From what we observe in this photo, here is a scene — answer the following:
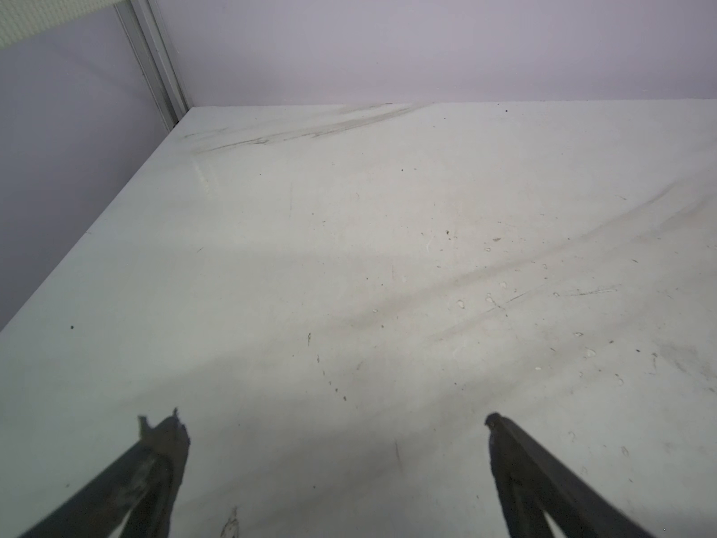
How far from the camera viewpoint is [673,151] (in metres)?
0.301

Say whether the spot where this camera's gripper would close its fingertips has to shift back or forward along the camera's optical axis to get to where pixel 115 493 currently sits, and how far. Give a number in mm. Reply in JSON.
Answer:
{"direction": "back", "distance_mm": 31}

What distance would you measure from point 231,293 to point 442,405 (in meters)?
0.144

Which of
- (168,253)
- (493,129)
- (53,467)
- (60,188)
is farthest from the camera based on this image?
(493,129)

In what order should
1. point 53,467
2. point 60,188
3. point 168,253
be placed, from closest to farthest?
point 53,467 → point 168,253 → point 60,188

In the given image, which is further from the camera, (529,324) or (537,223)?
(537,223)

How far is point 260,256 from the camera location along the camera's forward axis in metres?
0.221

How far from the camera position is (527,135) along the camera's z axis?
324 millimetres

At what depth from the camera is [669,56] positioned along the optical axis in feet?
1.188

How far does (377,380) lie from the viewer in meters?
0.164

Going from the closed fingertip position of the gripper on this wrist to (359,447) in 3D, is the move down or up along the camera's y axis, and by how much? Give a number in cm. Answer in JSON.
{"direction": "down", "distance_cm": 2.9}

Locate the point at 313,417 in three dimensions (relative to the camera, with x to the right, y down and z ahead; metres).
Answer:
(-0.023, 0.070, 0.152)

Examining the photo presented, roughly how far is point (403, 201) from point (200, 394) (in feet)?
0.645

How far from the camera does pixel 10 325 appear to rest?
184mm

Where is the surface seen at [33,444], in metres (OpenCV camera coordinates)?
(-0.164, 0.082, 0.142)

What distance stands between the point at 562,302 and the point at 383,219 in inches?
5.13

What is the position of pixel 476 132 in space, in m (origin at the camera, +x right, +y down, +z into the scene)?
(0.124, -0.136, 0.329)

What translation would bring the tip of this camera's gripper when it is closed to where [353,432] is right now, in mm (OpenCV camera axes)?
(4, 24, 54)

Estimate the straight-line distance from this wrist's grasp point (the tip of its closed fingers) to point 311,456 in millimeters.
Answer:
60

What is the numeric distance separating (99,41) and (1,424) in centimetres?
34.4

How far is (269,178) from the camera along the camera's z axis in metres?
0.282

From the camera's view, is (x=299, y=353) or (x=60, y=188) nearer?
(x=299, y=353)

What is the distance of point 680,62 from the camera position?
1.200ft

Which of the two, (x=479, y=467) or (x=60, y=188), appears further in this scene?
(x=60, y=188)

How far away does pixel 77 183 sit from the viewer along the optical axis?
27.2 cm

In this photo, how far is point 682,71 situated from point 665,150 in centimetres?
15.6

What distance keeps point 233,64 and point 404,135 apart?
0.241 metres
